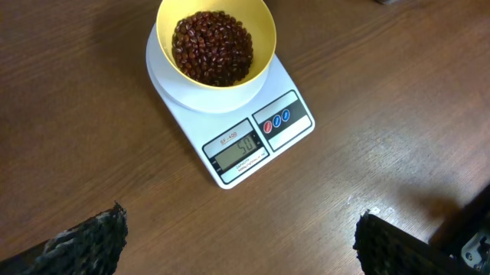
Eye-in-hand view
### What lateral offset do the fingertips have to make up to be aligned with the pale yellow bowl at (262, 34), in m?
0.020 m right

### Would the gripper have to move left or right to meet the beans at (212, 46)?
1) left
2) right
1)

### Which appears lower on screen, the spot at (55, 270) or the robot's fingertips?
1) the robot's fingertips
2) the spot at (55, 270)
2)

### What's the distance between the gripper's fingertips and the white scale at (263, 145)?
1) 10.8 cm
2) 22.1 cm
2)

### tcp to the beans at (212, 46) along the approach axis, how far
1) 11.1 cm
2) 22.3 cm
2)

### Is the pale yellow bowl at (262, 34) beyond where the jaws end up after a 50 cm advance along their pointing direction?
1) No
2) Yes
1)

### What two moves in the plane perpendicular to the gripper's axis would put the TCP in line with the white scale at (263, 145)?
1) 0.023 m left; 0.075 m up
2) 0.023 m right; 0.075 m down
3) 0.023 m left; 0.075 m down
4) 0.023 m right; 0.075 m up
2)

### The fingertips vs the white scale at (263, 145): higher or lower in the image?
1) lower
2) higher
1)

